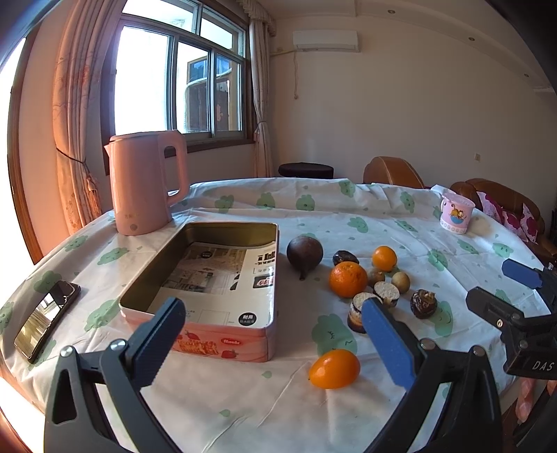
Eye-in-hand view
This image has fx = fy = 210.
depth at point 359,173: 240.8 centimeters
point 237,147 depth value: 202.9 centimeters
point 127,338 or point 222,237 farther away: point 222,237
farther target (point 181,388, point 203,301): point 203,301
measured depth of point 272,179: 53.0 centimeters
